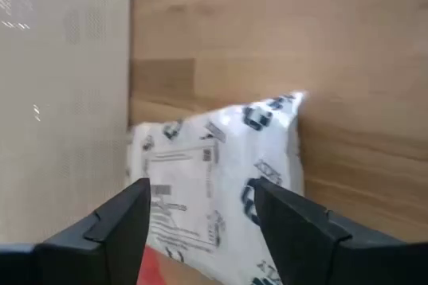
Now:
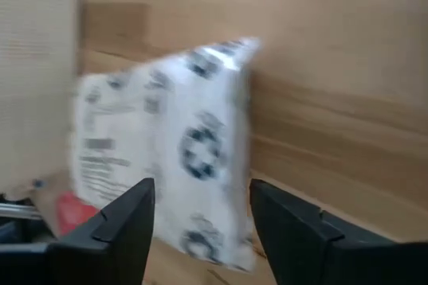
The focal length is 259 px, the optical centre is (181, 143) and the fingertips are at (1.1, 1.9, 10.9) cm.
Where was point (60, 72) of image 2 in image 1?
[114, 121]
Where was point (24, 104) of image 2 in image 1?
[84, 152]
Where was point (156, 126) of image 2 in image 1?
[213, 174]
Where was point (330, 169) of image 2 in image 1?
[399, 213]
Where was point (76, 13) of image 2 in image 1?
[128, 68]
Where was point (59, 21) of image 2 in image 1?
[113, 77]
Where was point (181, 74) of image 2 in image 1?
[236, 127]
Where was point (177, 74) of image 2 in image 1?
[232, 127]
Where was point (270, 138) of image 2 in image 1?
[326, 180]
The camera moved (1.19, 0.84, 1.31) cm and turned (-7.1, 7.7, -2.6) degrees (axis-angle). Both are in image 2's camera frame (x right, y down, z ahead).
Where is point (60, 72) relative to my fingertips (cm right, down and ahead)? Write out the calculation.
Match in image 1: (114, 121)
Lens distortion: small, but there's too little parallax to triangulate reliably
Depth: about 27.9 cm
Right of the camera: about -13.3 cm
Down from the camera: about -7.8 cm
Offset = (right, down, depth) - fingertips = (-13.3, -7.8, 27.9) - (1.1, 1.9, 10.9) = (-14.4, -9.7, 17.0) cm
Between the fingers? no
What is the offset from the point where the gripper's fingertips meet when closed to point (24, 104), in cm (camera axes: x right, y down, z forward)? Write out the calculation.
Match in image 1: (84, 152)
Lens distortion: small, but there's too little parallax to triangulate reliably
Depth: about 26.5 cm
Right of the camera: about -16.3 cm
Down from the camera: about -4.0 cm
Offset = (right, down, depth) - fingertips = (-16.3, -4.0, 26.5) - (1.1, 1.9, 10.9) = (-17.4, -5.9, 15.6) cm
Between the fingers? no
